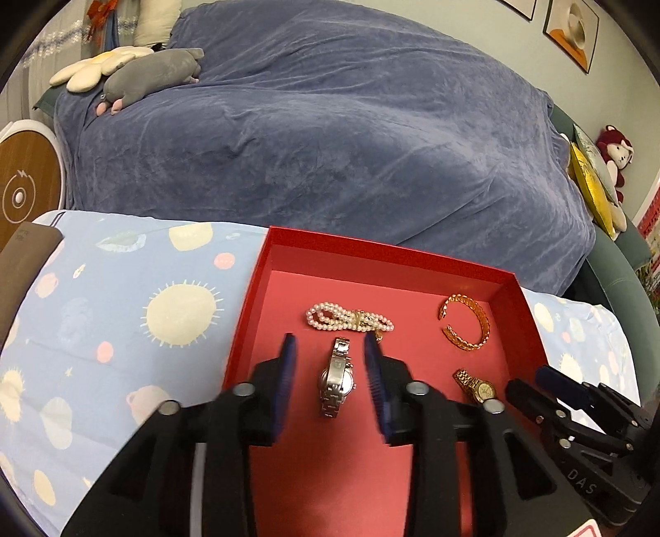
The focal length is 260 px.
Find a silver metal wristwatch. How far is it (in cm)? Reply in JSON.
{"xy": [336, 378], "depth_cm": 16.0}
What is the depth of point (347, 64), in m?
0.69
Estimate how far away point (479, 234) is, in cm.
66.9
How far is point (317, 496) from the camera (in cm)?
11.6
